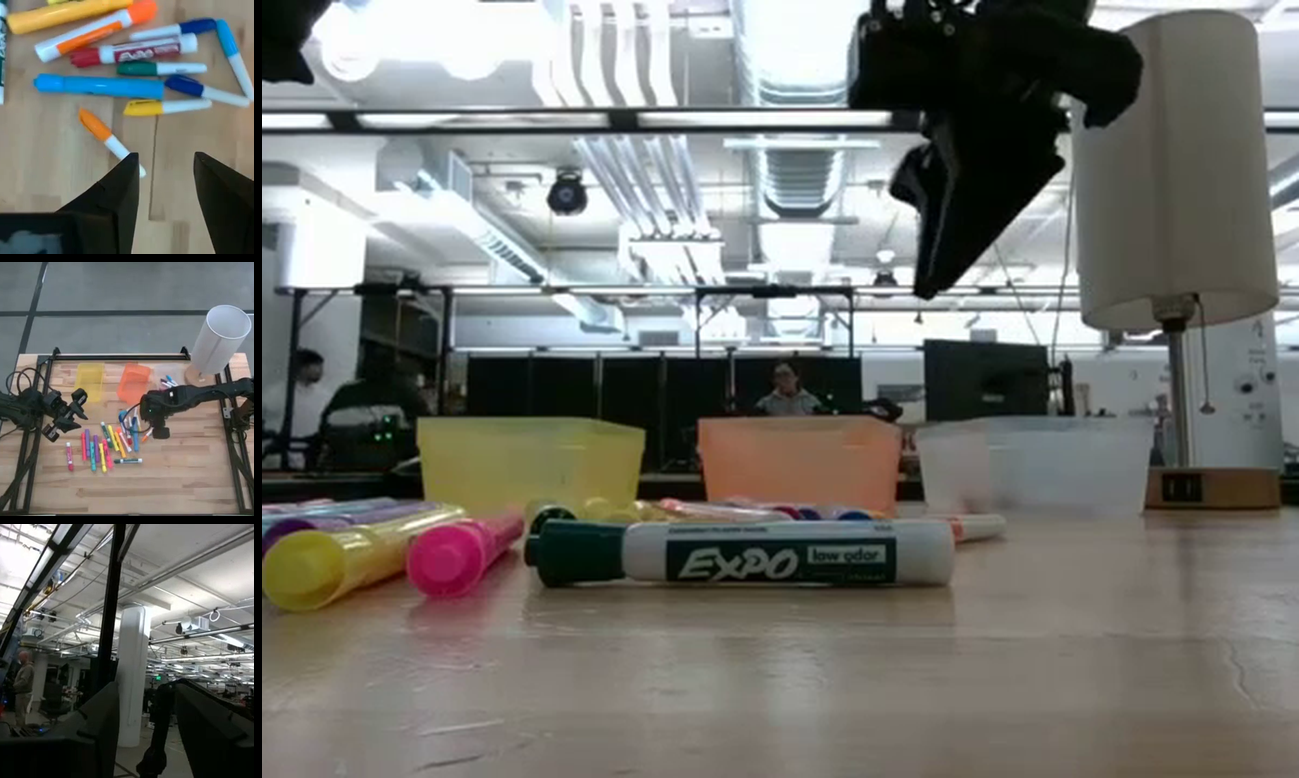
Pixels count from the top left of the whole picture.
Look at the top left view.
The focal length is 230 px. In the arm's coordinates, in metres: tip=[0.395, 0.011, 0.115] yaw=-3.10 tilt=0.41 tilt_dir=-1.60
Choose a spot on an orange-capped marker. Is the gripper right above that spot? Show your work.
Orange-capped marker: at (110, 141)
Where the gripper would land: (155, 150)
Offset right in the picture ~ -0.045 m
Offset up in the picture ~ 0.009 m
Picture right, in the arm's axes = (cos(yaw), sin(yaw)) = (cos(-3.10), sin(-3.10)) = (-0.999, -0.042)
Picture up, in the arm's axes = (-sin(yaw), cos(yaw)) = (0.042, -0.999)
Move = offset right * picture right + offset up * picture up = -0.045 * (-0.999, -0.042) + 0.009 * (0.042, -0.999) = (0.045, -0.007) m
Target = tip + move = (0.395, 0.011) + (0.045, -0.007) = (0.440, 0.004) m
Distance to move = sqrt(0.045**2 + (-0.007)**2) = 0.046 m
Lined up (within 0.02 m)? 0.046 >= 0.02, so no
